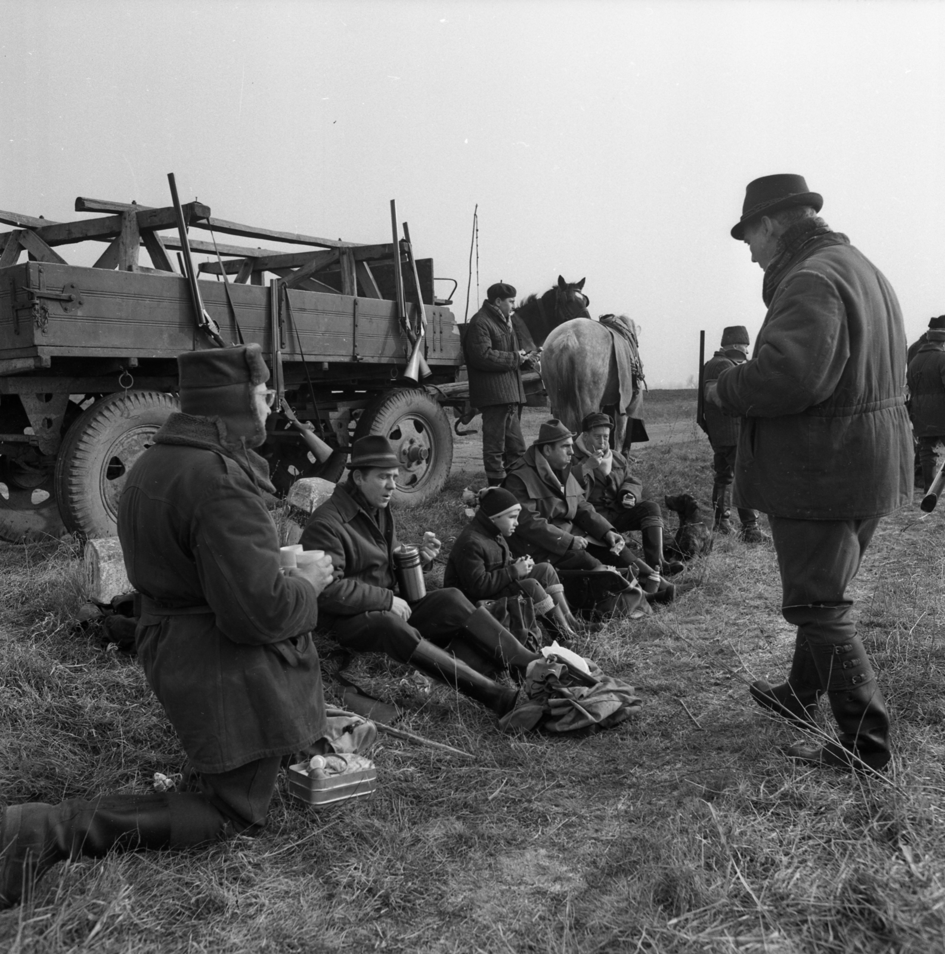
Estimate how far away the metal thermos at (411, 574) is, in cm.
412.5
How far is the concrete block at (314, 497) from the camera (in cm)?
650.4
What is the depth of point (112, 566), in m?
4.738
